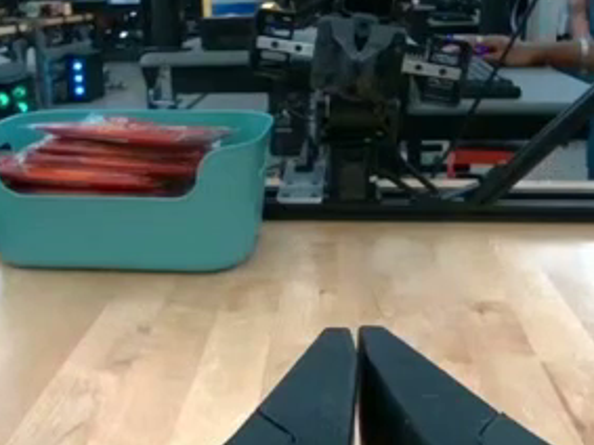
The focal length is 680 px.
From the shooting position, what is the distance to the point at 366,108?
2.365ft

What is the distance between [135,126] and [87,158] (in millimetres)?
57

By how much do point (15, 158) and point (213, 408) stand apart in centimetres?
32.2

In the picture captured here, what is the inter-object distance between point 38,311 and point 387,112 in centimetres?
40.0

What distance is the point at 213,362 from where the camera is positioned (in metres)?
0.467

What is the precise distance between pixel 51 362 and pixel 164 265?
0.527 feet

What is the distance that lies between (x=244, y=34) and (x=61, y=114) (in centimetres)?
46.1

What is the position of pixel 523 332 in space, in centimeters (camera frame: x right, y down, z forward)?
(16.9, 8.2, 50.4)

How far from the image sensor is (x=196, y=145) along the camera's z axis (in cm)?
61.5

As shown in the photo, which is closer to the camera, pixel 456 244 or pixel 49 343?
pixel 49 343

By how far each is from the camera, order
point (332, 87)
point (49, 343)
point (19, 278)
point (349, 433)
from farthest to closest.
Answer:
point (19, 278), point (332, 87), point (49, 343), point (349, 433)

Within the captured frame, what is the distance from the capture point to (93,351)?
1.580 ft

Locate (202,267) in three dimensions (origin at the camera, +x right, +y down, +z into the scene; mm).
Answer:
(-85, 41, 610)

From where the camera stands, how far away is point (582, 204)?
742 millimetres

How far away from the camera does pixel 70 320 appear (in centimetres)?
53.0

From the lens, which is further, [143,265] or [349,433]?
[143,265]

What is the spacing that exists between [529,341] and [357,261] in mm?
194

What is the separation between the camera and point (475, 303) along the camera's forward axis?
55.3cm

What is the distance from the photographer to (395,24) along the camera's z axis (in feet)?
1.923

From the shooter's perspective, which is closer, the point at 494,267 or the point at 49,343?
the point at 49,343

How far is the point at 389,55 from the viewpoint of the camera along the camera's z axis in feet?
1.822

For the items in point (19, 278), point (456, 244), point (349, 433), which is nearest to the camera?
point (349, 433)

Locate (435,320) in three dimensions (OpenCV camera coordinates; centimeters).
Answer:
(10.7, 7.6, 52.5)
